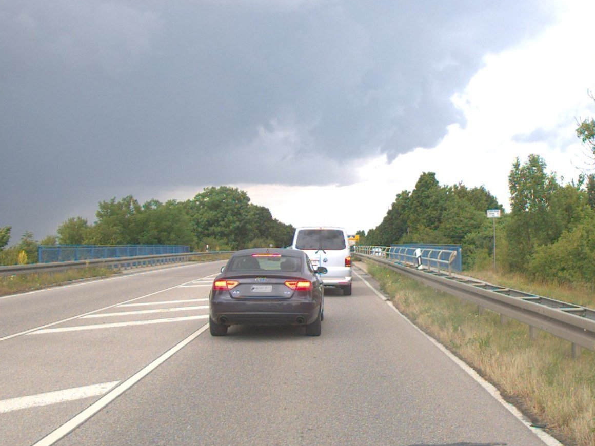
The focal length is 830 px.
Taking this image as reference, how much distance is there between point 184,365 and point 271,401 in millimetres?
2548

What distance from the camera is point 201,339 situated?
13.3 meters

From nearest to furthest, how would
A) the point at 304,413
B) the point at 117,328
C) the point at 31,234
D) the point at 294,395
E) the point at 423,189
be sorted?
the point at 304,413 < the point at 294,395 < the point at 117,328 < the point at 31,234 < the point at 423,189

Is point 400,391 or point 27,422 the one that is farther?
point 400,391

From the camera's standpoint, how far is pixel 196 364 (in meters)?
10.5

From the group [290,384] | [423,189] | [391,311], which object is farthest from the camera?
[423,189]

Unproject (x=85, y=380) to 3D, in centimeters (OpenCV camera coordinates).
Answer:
(-236, 168, 936)

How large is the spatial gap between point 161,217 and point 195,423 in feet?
199

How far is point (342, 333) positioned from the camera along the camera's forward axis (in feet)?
45.7

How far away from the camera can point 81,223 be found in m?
65.6

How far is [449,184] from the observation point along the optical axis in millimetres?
71959

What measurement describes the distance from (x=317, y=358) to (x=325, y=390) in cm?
232

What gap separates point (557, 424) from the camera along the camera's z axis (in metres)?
6.73

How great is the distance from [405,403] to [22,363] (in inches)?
209

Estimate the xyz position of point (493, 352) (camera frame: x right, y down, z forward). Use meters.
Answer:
(2.46, 1.55, 10.24)

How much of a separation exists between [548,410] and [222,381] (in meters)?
3.64

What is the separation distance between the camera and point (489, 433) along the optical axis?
6.57 metres

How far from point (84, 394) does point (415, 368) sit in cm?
386

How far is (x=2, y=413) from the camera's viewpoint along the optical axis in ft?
24.8

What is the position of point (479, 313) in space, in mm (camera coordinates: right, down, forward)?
(3353, 1598, 15054)

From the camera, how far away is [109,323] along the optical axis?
52.6 feet

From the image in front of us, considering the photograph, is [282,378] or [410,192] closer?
[282,378]
